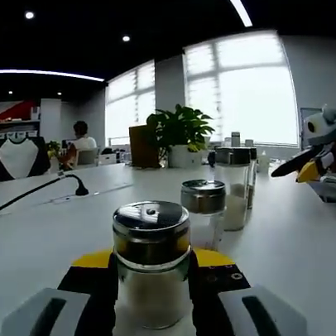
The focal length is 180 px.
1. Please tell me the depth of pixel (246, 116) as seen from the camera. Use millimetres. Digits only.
2200
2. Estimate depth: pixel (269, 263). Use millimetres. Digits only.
149
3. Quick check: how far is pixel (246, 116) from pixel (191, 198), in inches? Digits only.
96.0
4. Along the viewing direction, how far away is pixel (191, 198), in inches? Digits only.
5.9
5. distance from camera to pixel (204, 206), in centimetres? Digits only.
14.5
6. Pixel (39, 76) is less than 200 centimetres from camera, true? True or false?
false
